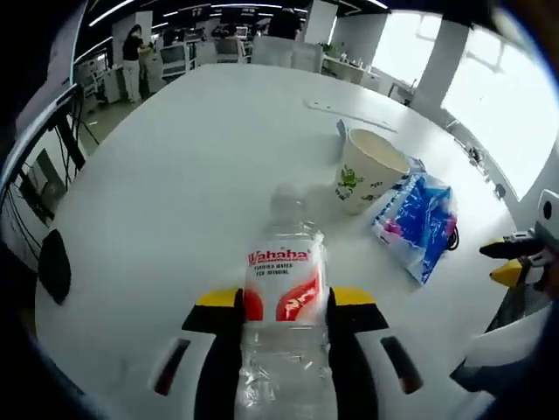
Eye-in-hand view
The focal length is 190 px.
Distance of the spot at (293,364) relative to the white table at pixel (201,175)?
A) 13.9 centimetres
B) 21.0 centimetres
B
How much distance separates the camera from the spot at (293,364)?
A) 6.1 centimetres
B) 8.6 centimetres
A
I'm trying to tell which is farther from the camera, the spot at (212,261) or the thin flat strip at pixel (349,113).
A) the spot at (212,261)
B) the thin flat strip at pixel (349,113)
B
